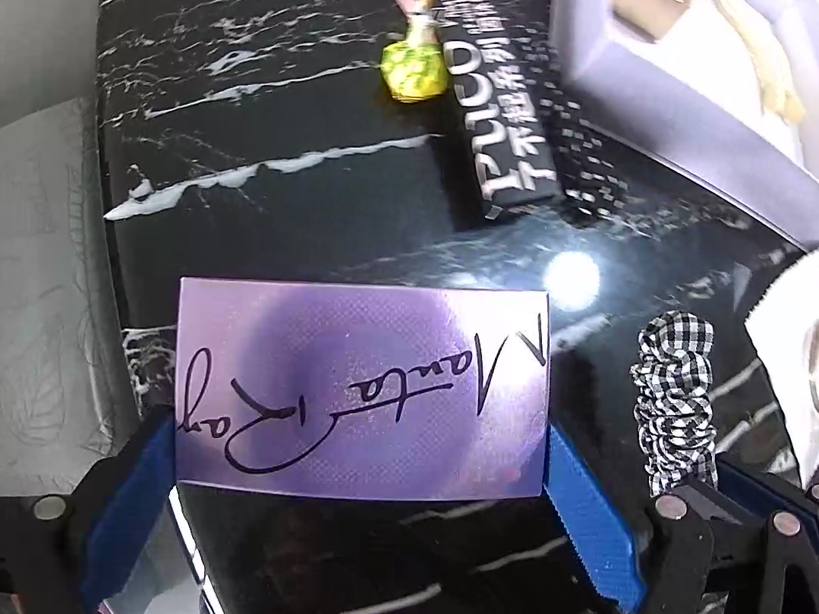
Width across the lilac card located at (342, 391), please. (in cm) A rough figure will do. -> I'd estimate 5 cm.
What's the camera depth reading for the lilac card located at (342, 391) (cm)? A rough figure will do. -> About 10 cm from the camera.
